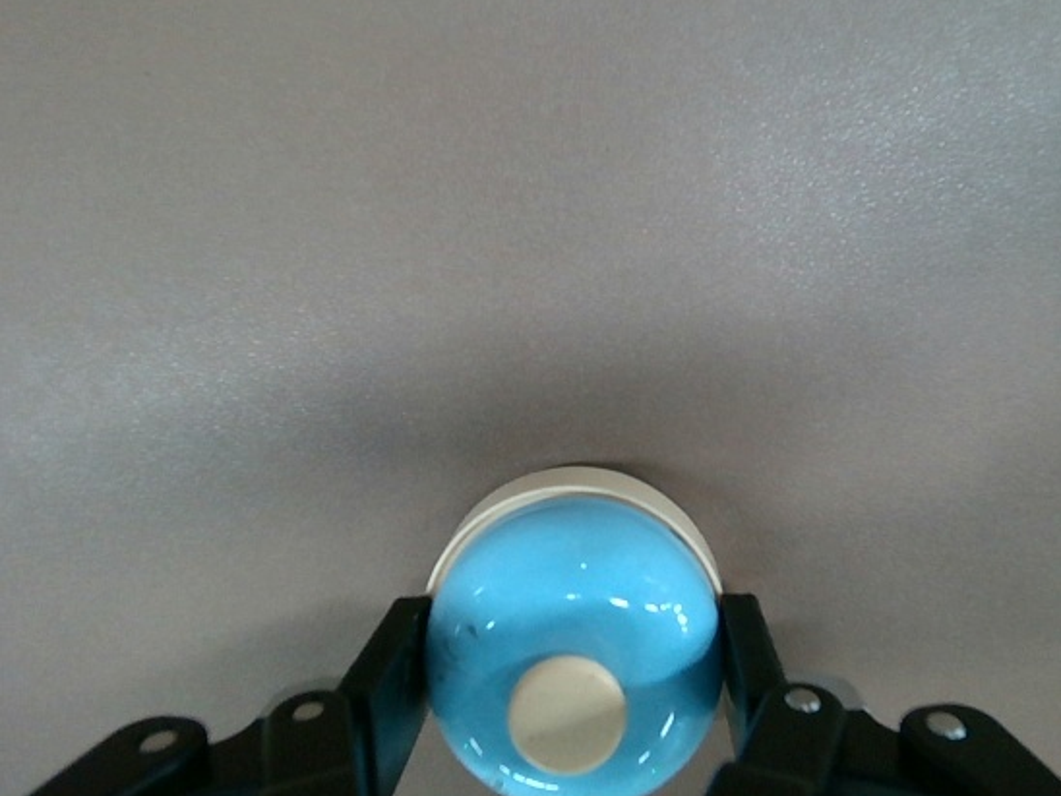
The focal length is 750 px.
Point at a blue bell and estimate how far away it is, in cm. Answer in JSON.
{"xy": [566, 661], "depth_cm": 11.9}
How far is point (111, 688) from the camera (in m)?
0.18
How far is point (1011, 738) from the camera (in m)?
0.10
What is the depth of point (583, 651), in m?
0.12
